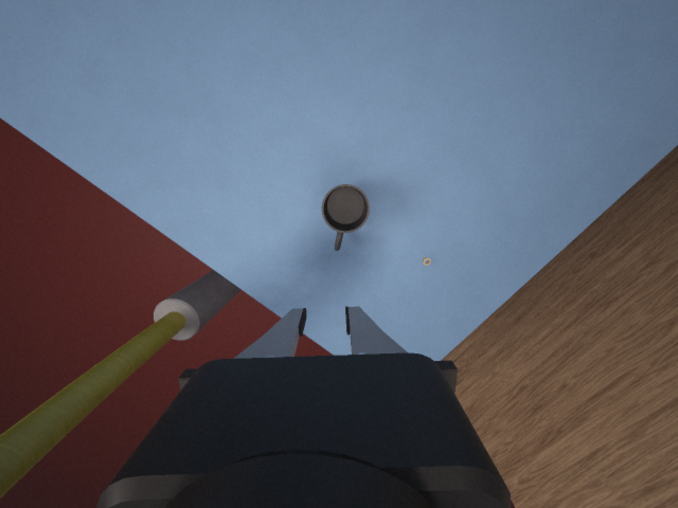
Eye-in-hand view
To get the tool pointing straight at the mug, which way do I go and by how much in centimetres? 2.0 cm to the right, 3.7 cm up
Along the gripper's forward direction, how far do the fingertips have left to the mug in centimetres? 29.3 cm
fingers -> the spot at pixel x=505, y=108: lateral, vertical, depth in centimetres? 27.1 cm to the right, 19.5 cm up, 29.0 cm forward
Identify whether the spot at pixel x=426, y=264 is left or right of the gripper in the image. Right
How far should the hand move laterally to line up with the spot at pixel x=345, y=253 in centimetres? 2.2 cm to the right
